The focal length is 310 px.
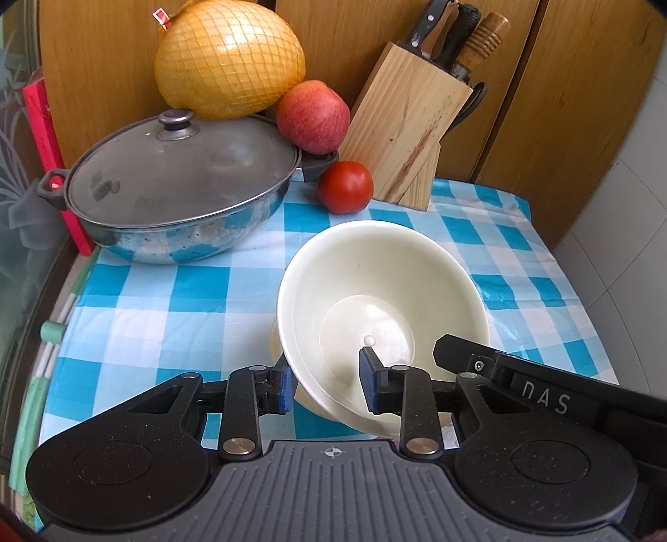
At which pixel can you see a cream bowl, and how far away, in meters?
[375,284], 0.176 meters

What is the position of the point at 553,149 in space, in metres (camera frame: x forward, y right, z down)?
(0.450, 0.425, -0.256)

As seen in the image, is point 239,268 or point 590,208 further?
point 590,208

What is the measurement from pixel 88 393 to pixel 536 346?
45.4cm

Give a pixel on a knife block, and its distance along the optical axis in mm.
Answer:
(409,138), 352 mm

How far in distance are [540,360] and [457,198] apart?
0.974 feet

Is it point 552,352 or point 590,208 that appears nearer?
point 552,352

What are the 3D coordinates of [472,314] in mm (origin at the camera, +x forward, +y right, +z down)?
(154, 74, 17)

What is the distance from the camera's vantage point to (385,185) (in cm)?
40.7

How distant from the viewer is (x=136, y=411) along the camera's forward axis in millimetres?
70

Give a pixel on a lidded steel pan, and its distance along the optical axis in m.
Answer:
(175,196), 0.226 m

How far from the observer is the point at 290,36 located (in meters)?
0.25

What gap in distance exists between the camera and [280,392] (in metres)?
0.10

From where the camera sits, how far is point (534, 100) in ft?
1.22

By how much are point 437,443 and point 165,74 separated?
0.34 m

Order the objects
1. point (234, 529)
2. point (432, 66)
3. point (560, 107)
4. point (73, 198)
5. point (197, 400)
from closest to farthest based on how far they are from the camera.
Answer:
point (234, 529)
point (197, 400)
point (73, 198)
point (432, 66)
point (560, 107)

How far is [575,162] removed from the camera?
0.47 m

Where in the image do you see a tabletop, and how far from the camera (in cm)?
[138, 300], 25.4 cm

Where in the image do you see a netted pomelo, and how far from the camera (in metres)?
(229, 58), 0.218 metres

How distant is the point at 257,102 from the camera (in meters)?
0.28

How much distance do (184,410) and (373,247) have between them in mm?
125

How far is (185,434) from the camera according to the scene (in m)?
0.06
